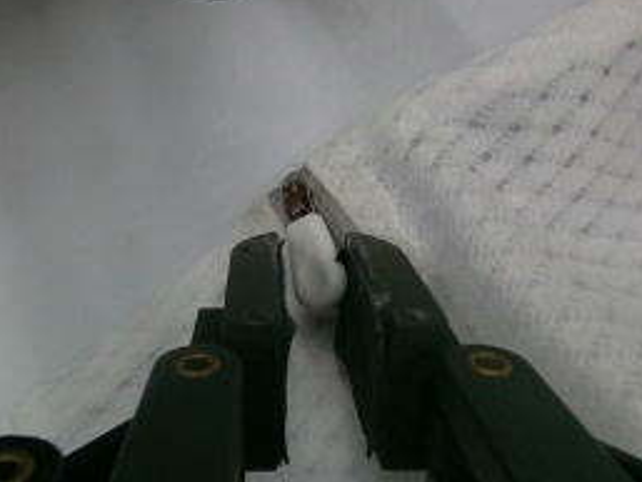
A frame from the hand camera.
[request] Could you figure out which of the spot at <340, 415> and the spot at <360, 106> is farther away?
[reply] Looking at the spot at <340, 415> and the spot at <360, 106>, the one further back is the spot at <360, 106>.
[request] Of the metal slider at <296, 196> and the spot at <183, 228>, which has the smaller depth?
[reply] Comparing the metal slider at <296, 196> with the spot at <183, 228>, the nearer to the camera is the metal slider at <296, 196>.
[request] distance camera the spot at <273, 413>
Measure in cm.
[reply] The camera is separated from the spot at <273, 413> by 7.0 centimeters.
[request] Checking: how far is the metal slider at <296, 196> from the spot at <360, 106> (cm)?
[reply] The actual distance between the metal slider at <296, 196> and the spot at <360, 106> is close to 4.6 centimeters.
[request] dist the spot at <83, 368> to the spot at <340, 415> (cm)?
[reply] The distance from the spot at <83, 368> to the spot at <340, 415> is 5.8 centimeters.
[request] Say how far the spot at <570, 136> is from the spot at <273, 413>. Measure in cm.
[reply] The distance separating the spot at <570, 136> and the spot at <273, 413> is roughly 7.7 centimeters.
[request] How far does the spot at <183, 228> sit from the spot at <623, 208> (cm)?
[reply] The estimated distance from the spot at <183, 228> to the spot at <623, 208> is 9.3 centimeters.
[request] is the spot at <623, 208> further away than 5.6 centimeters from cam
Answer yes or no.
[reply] yes
